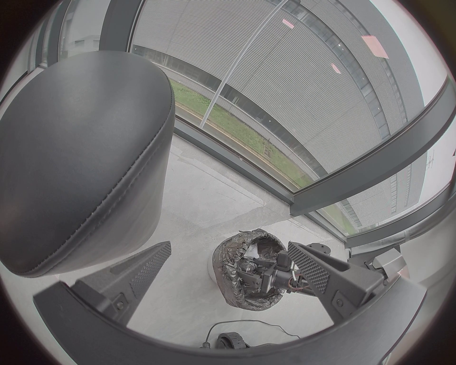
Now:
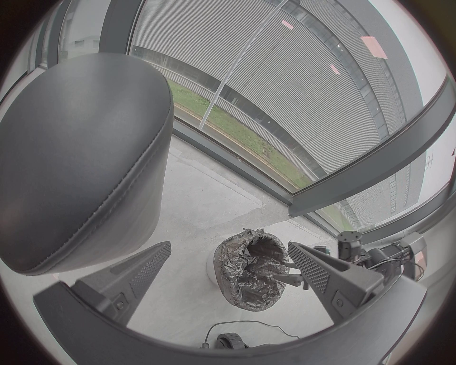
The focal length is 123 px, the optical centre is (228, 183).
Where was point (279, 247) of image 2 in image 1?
[280, 247]
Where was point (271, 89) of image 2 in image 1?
[272, 88]
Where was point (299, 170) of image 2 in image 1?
[300, 169]
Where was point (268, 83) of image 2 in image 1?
[269, 81]
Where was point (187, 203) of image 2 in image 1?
[187, 202]
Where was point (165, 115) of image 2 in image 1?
[167, 112]
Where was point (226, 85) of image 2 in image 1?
[226, 84]
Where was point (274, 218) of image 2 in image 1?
[275, 218]
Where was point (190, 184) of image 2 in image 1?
[190, 184]
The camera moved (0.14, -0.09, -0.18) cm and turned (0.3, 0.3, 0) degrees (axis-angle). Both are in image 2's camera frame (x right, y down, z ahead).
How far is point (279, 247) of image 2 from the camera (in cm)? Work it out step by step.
Match in image 1: (280, 247)
Lens distortion: too large to triangulate
Depth by eye: about 34.4 cm
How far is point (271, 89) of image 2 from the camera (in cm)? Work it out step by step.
Match in image 1: (272, 88)
Lens distortion: too large to triangulate
Depth by eye: about 42.2 cm
